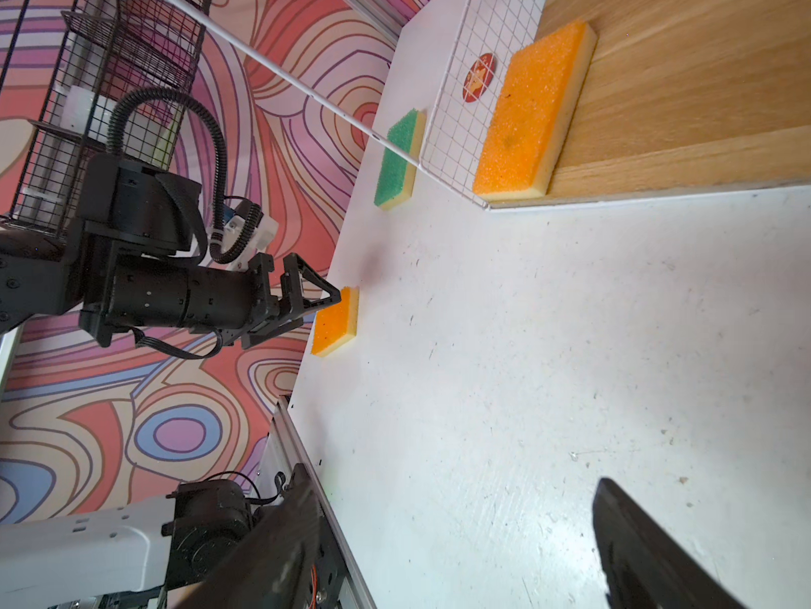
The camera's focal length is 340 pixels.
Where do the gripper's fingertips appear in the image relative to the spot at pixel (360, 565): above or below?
Above.

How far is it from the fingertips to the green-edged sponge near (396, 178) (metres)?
Around 0.413 m.

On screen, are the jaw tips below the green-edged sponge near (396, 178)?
Yes.

